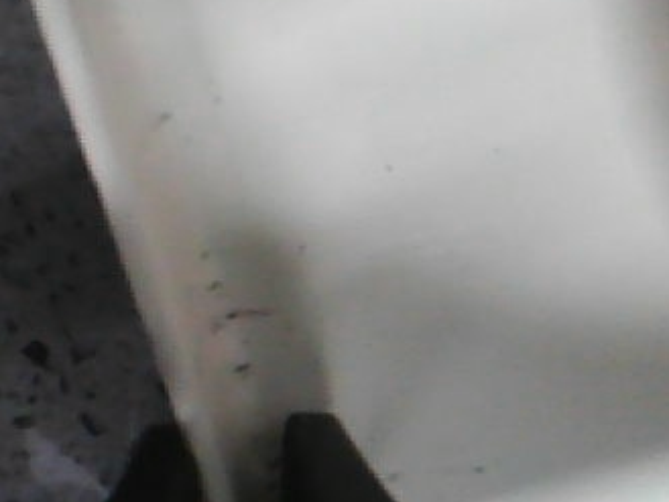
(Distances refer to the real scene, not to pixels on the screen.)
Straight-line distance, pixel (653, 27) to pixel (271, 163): 48mm.
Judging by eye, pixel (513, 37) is 120mm from the camera.
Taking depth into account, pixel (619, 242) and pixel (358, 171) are 34mm apart.
